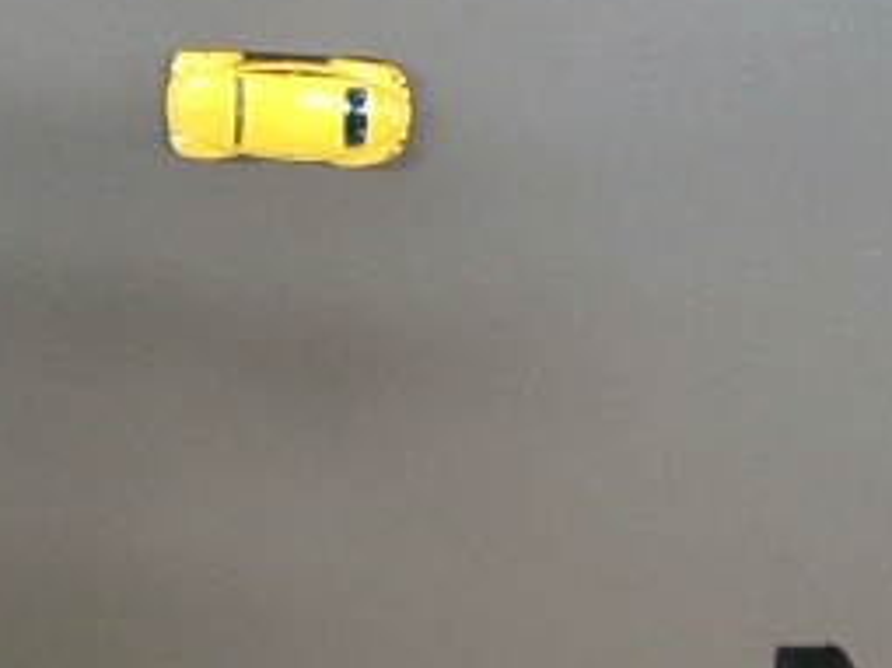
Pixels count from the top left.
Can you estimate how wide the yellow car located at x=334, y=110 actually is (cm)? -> 4.2 cm
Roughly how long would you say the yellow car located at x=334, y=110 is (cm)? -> 10.2 cm
